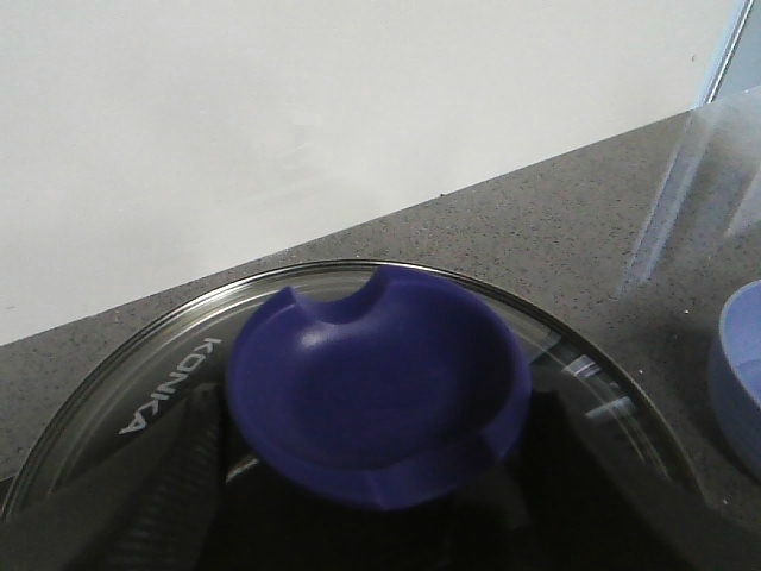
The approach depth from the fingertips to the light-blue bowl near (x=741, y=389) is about 6 inches.
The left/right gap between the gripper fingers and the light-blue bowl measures 7 inches to the right.
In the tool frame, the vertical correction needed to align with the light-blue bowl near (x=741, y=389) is 4 inches down.
